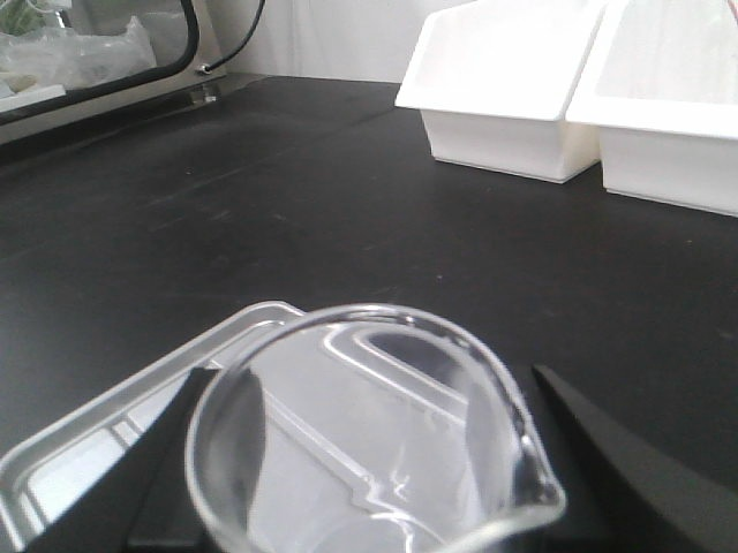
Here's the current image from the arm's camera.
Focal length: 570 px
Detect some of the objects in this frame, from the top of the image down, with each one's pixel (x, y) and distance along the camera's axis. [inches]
- clear plastic bag: [66, 58], 33.8 in
- white plastic bin: [660, 77], 14.5 in
- white plastic bin: [492, 83], 19.7 in
- gray tray: [43, 476], 8.8 in

